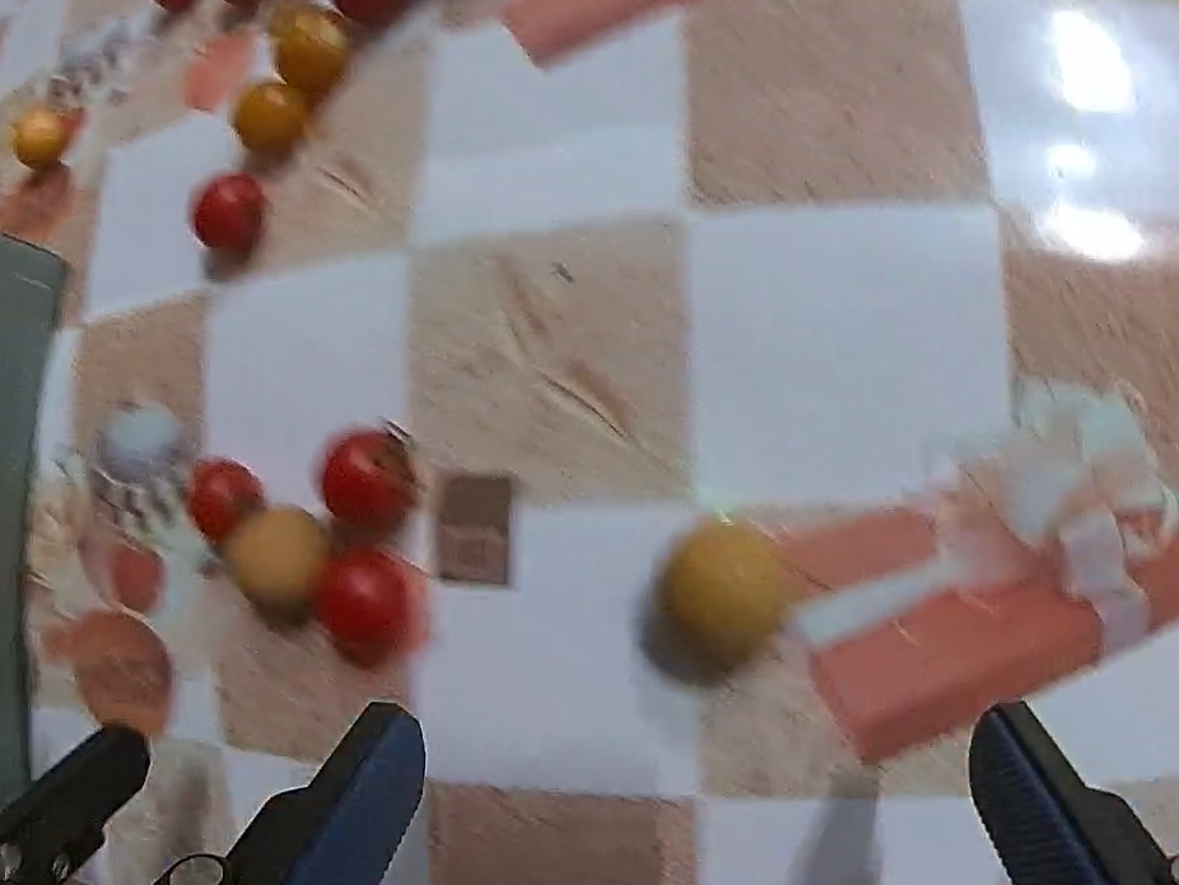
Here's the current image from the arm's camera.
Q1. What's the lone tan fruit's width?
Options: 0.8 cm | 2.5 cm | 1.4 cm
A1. 2.5 cm

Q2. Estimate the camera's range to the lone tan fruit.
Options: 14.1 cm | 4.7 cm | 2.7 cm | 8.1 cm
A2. 14.1 cm

